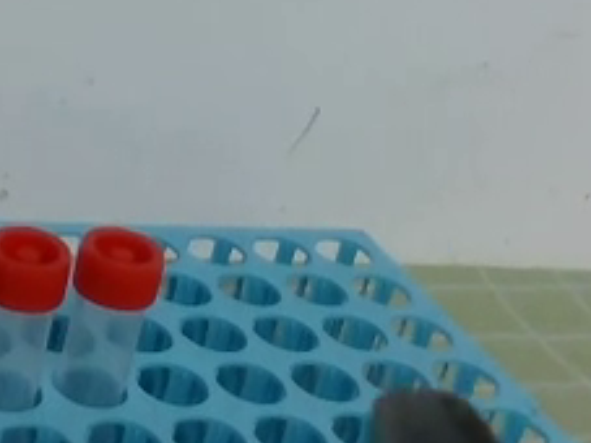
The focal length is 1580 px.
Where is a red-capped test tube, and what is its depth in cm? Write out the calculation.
Position in the image: (24, 261)
Endpoints: (2, 407), (32, 227)
Size in pixels = √((32 − 2)² + (407 − 227)²) = 182 px
Physical size ≈ 6.6 cm
Distance from the camera = focal length × physical size ÷ size in pixels = 1580 × 6.6 ÷ 182 = 57.3 cm
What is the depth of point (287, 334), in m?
0.663
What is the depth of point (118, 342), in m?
0.568
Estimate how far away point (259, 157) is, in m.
0.808
